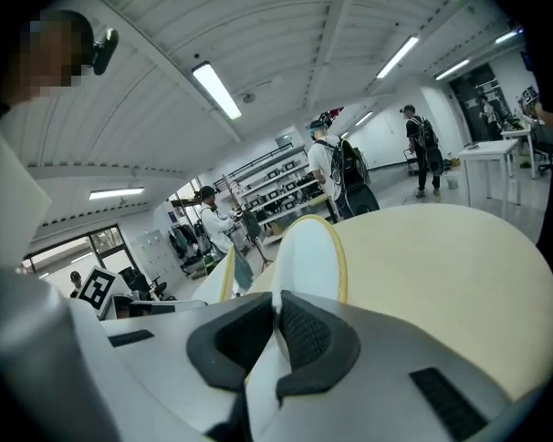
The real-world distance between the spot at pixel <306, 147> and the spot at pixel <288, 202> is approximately 58.2 in.
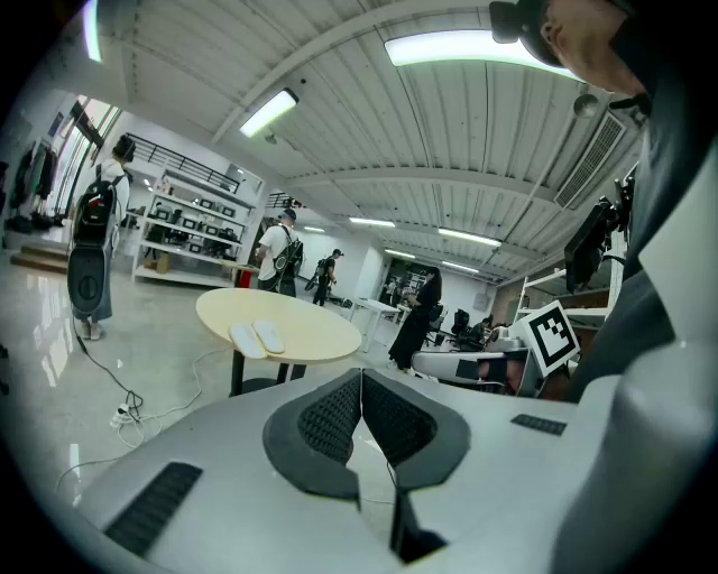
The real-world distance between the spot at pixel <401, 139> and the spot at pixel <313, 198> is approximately 136.9 in.
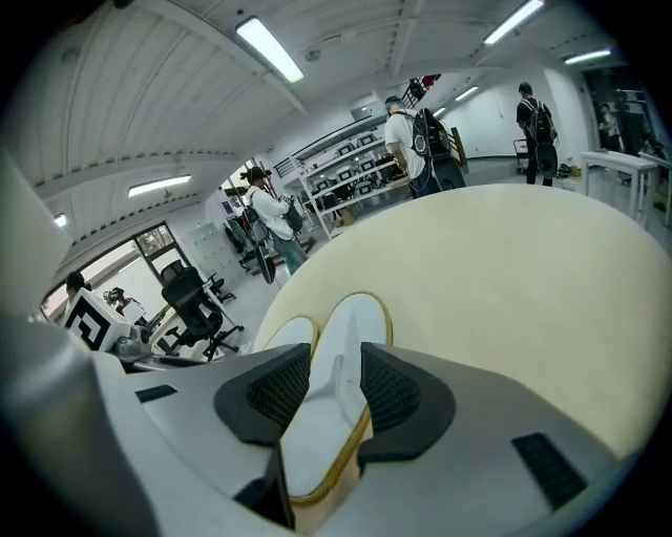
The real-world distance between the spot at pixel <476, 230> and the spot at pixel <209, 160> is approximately 158.1 in.
